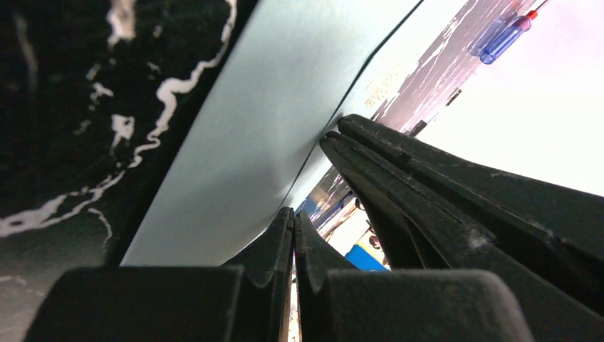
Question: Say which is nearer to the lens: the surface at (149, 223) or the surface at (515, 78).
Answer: The surface at (149, 223).

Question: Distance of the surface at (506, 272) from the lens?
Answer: Around 6.7 cm.

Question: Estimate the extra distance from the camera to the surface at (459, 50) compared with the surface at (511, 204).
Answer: Around 14.2 cm.

